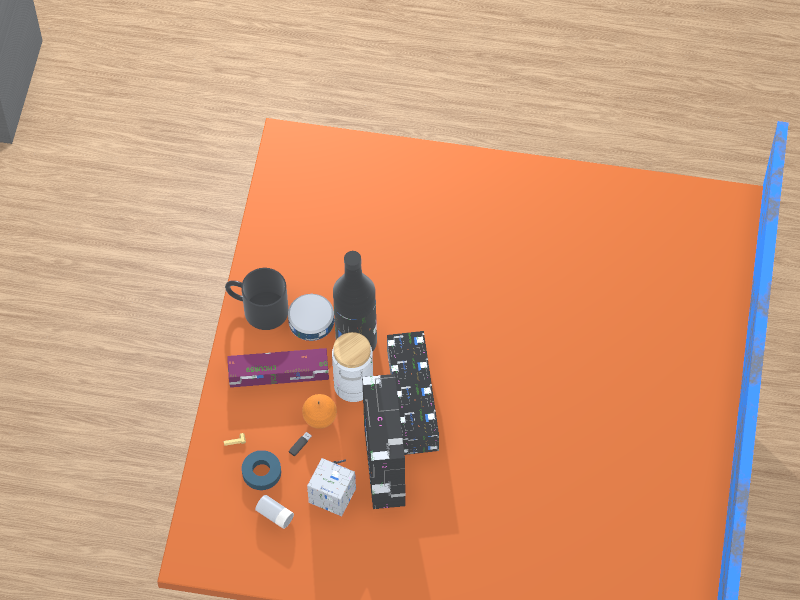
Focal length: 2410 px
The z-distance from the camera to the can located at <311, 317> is 4.44 m.
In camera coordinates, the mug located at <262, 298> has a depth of 4.49 m.
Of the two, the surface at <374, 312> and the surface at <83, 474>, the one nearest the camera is the surface at <374, 312>.
